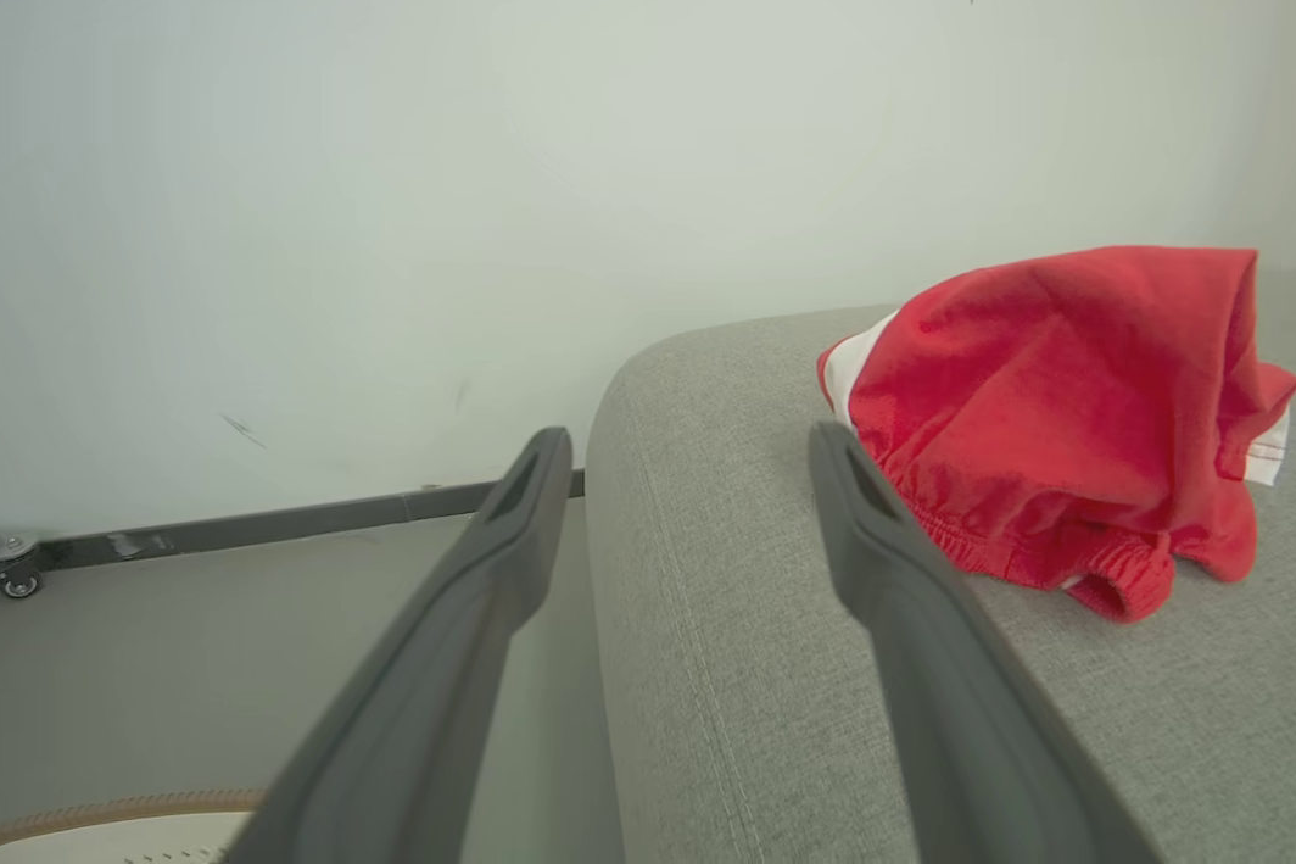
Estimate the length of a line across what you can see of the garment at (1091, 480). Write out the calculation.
True span: about 12.8 cm
Endpoints: (1019, 262), (1138, 619)
Span in pixels = sqrt((1138 - 1019)^2 + (619 - 262)^2) = 376 px
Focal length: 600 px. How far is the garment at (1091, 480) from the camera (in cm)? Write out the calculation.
Distance = focal length * true span / span in pixels = 600 * 12.8 / 376 = 20.4 cm
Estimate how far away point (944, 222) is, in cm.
74.8
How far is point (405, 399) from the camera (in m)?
0.77
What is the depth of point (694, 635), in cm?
27.2
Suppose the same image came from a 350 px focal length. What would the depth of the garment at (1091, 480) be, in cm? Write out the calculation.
Distance = focal length * true span / span in pixels = 350 * 12.8 / 376 = 11.9 cm
